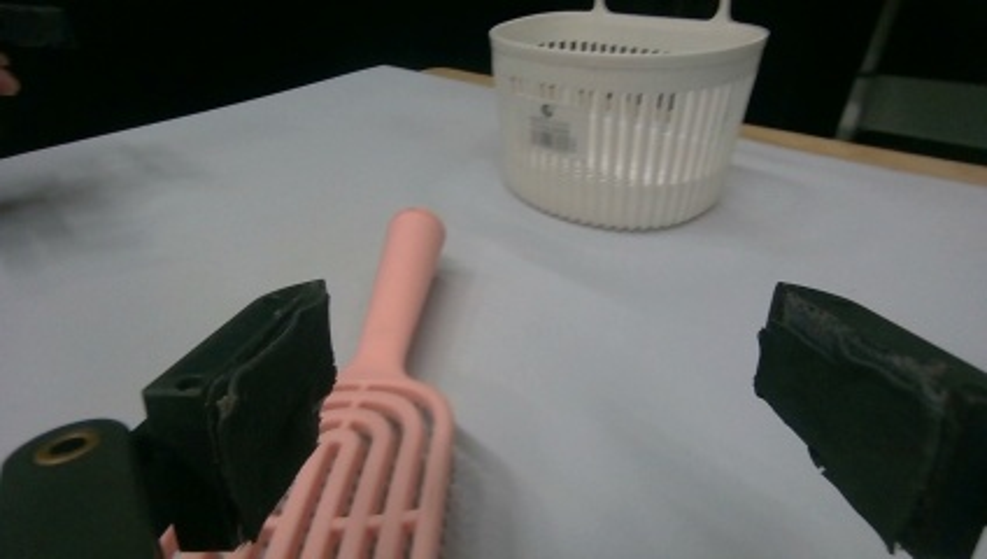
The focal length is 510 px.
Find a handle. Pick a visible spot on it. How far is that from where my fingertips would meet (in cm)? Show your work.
Where the fingertips would meet: at (532, 308), depth ≈ 11.2 cm
Handle: at (415, 231), depth ≈ 24.4 cm
Ahead = object depth − fingertip depth = 24.4 − 11.2 = 13.2 cm
Right of the fingertips ≈ -4.6 cm
Down from the fingertips ≈ -2.9 cm
Distance = √(ahead² + right² + down²) = √(13.2² + (-4.6)² + (-2.9)²) = 14.3 cm
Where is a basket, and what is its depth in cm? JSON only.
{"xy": [625, 87], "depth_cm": 24.8}
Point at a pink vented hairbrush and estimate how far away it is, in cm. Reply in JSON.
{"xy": [361, 508], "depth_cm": 13.1}
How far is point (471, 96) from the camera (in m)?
0.552
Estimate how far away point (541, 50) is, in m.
0.261
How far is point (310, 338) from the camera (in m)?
0.084
